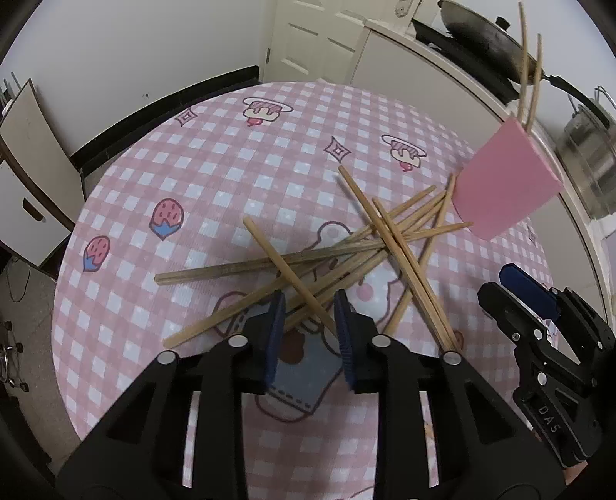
Q: What's the z-distance of the spot at (121, 234) from the camera (cm)? Reply in plain English.
A: Close to 13.1cm.
Q: Between the spot at (363, 374) and the spot at (263, 130), how far is it (cm)? Reply in plain English.
A: Estimated: 20.2cm.
Q: Please tell me the depth of the spot at (263, 130) as seen from the camera. In cm, please. Reply in plain English.
A: The camera is 19.8cm from the spot at (263, 130).
Q: the depth at the spot at (220, 47) (cm)? Reply in plain English.
A: Around 100.4cm.
Q: Estimate the camera's range to the spot at (136, 187). In cm, please. Reply in plain English.
A: Estimated at 14.8cm.
Q: Does the spot at (321, 182) appear closer to the camera than the spot at (363, 374) in this picture? Yes or no?
A: no
